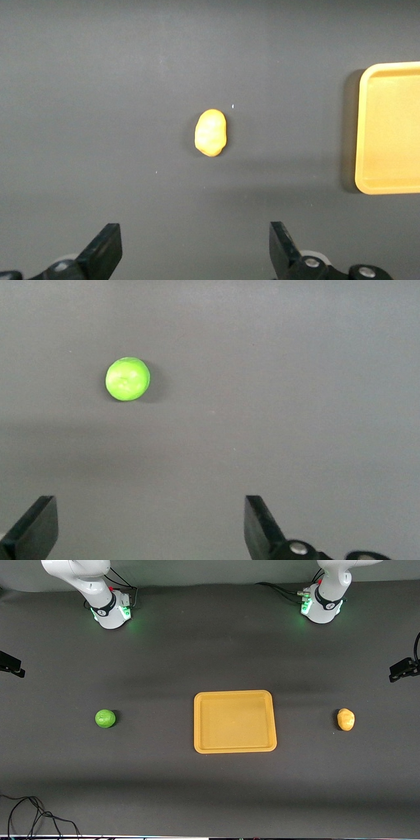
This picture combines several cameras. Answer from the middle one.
the apple at (x=127, y=379) - width:
8.0 cm
camera depth of the apple at (x=127, y=379):
53.0 cm
